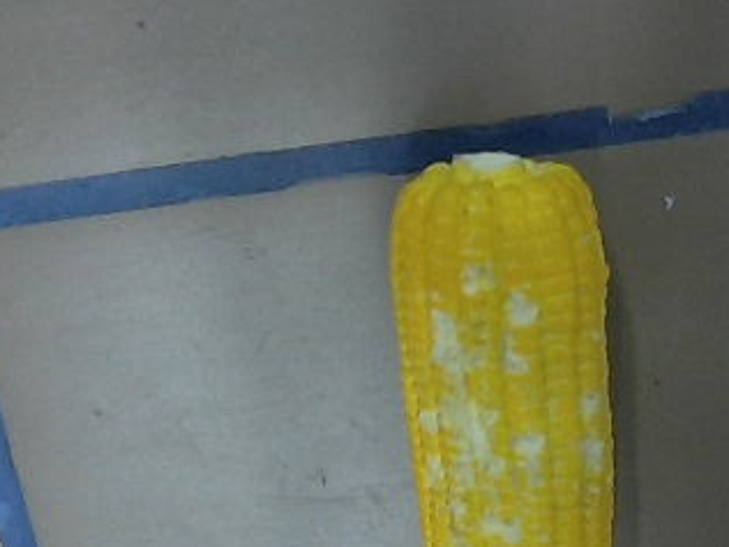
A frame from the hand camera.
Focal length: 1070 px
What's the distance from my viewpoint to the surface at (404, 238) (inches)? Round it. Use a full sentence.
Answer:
In this image, the depth of the surface at (404, 238) is roughly 9 in.
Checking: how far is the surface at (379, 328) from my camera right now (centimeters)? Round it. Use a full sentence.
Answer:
In this image, the depth of the surface at (379, 328) is roughly 28 cm.
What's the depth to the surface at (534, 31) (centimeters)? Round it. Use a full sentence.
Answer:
From the viewpoint of this photo, the surface at (534, 31) is 26 cm away.
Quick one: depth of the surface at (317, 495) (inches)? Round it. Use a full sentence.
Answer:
From the viewpoint of this photo, the surface at (317, 495) is 12 in away.
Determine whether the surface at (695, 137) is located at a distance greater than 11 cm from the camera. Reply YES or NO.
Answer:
YES.
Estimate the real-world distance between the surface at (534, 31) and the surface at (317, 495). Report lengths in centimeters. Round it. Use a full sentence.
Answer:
In the real scene, the surface at (534, 31) and the surface at (317, 495) are separated by 14 cm, point to point.
